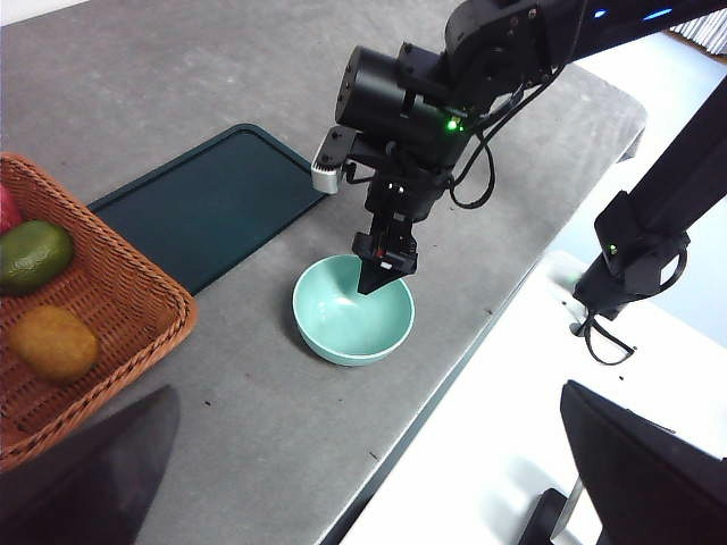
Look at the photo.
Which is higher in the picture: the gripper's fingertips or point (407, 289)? point (407, 289)
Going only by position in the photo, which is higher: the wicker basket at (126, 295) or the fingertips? the wicker basket at (126, 295)
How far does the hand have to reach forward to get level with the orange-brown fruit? 0.271 metres
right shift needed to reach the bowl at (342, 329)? no
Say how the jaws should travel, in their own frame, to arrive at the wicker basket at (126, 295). 0.234 metres left; 0.121 metres down; 0.348 metres forward
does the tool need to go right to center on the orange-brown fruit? no
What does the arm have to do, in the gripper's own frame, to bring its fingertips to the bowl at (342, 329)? 0.032 metres left; 0.175 metres down; 0.382 metres forward
